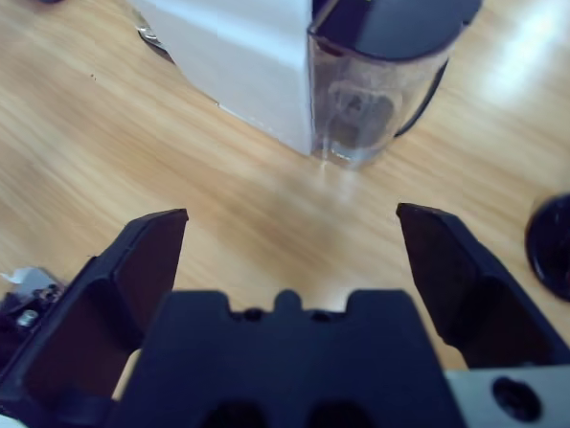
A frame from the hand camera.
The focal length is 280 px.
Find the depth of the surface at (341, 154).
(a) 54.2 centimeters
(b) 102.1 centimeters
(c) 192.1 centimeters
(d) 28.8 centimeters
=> (d)
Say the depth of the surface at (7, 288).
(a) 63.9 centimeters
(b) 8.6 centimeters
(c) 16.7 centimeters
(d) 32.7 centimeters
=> (d)
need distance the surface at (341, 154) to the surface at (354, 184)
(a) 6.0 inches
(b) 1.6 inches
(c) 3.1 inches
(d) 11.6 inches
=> (b)
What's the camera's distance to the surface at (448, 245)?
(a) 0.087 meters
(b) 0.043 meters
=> (a)
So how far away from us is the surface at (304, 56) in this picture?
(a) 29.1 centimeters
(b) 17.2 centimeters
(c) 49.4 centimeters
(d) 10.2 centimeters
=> (b)
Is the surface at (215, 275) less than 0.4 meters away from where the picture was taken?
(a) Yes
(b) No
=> (a)
